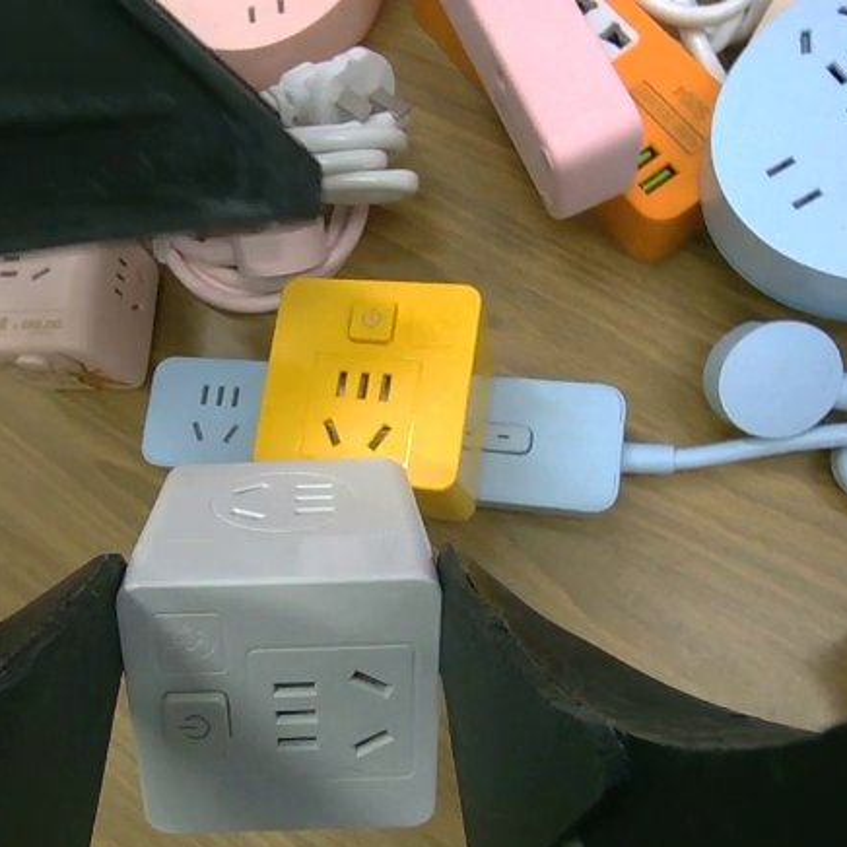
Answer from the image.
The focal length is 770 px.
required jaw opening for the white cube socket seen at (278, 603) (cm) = 5.6
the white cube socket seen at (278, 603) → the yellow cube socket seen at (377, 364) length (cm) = 9.8
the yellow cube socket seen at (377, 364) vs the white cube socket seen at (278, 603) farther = yellow cube socket
